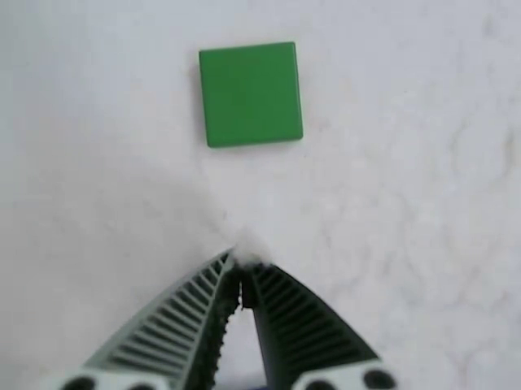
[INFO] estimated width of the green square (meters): 0.035
